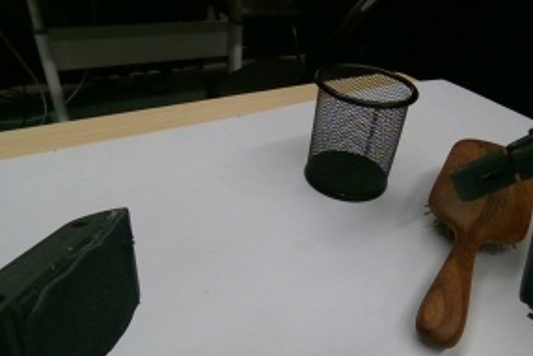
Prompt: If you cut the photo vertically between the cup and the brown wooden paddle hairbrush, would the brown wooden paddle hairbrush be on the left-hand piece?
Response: No

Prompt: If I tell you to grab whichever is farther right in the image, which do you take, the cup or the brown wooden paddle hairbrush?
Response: The brown wooden paddle hairbrush

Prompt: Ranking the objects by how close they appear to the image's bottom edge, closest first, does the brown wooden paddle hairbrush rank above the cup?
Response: Yes

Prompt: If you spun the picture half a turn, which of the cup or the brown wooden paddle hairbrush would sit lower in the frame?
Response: The cup

